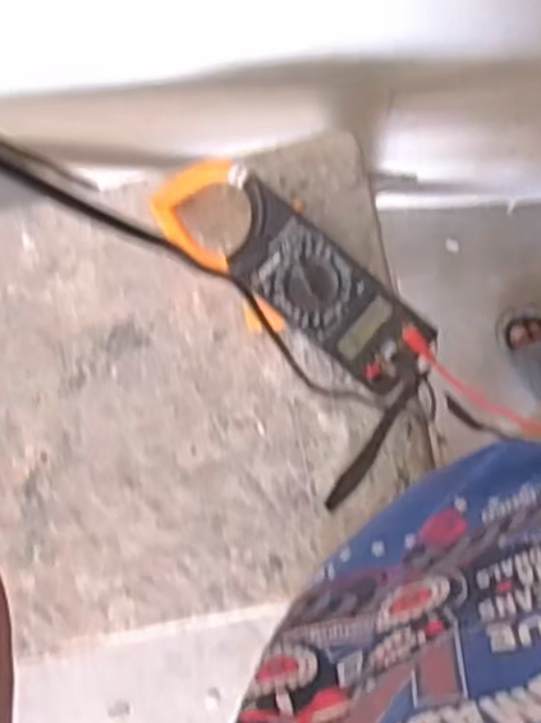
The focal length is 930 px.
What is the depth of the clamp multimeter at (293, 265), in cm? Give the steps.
Endpoints: (166, 181), (420, 373)
Physical size ~ 23.7 cm
Apparent size = sqrt((420 - 166)**2 + (373 - 181)**2) = 318 px
Distance from the camera = focal length * physical size / apparent size = 930 * 23.7 / 318 = 69.3 cm
